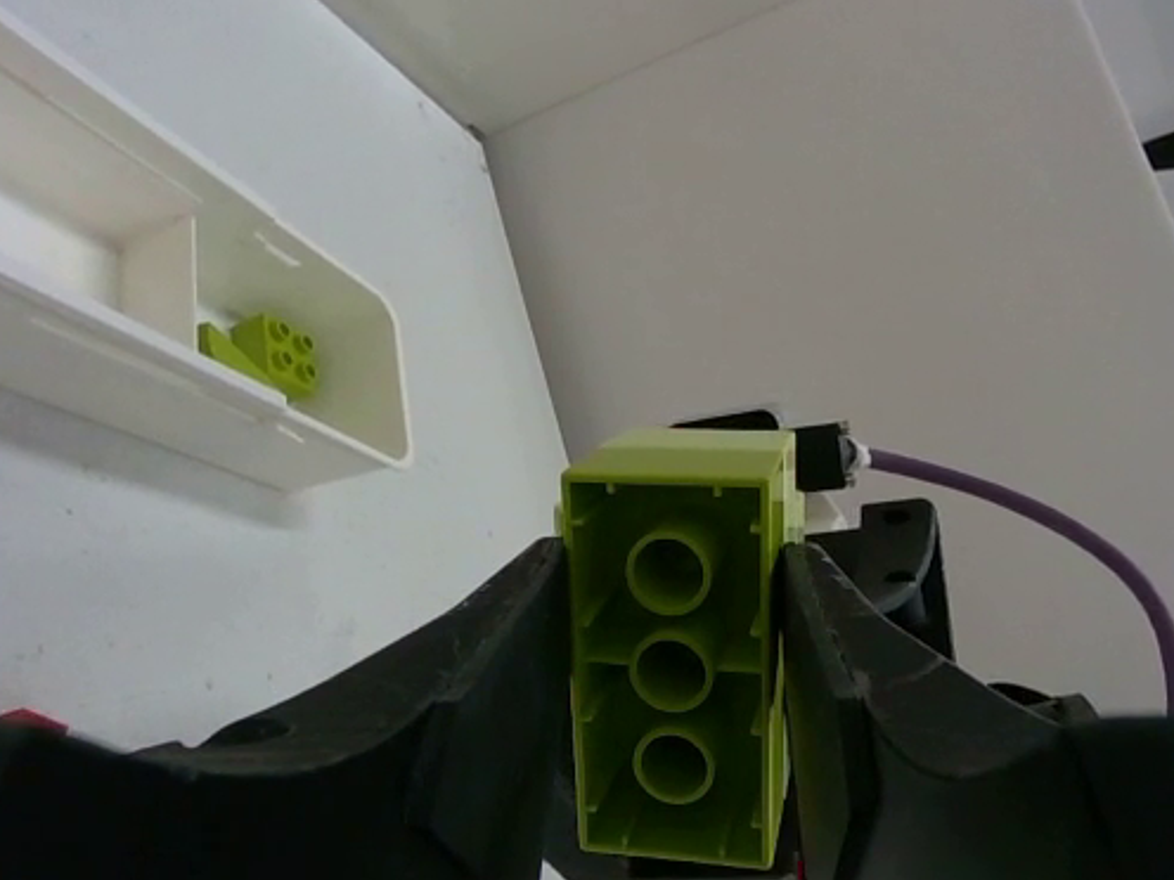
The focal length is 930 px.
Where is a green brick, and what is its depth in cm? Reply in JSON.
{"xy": [282, 351], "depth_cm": 42.4}
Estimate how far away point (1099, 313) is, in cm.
75.4
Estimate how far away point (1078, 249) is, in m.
0.763
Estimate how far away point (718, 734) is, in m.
0.145
